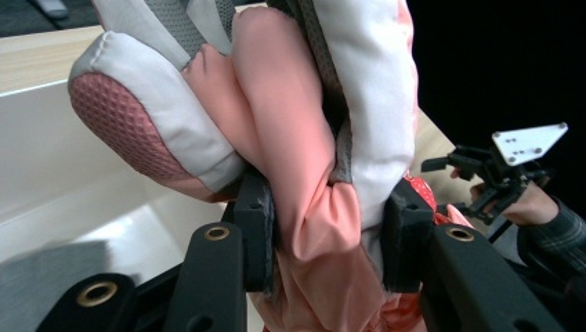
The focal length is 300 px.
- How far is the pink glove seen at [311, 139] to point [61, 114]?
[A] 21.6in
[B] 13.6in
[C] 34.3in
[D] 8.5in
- D
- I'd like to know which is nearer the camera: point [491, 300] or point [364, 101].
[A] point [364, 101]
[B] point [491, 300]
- B
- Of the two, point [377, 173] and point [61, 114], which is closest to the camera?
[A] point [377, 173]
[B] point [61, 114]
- A
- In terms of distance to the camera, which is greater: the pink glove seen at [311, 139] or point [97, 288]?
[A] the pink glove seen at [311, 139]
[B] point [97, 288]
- A
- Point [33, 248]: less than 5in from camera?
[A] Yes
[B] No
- B
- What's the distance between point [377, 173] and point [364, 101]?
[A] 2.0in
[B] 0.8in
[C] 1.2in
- B
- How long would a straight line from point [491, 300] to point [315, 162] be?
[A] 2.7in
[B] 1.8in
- B
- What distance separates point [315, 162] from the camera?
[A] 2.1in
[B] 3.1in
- B
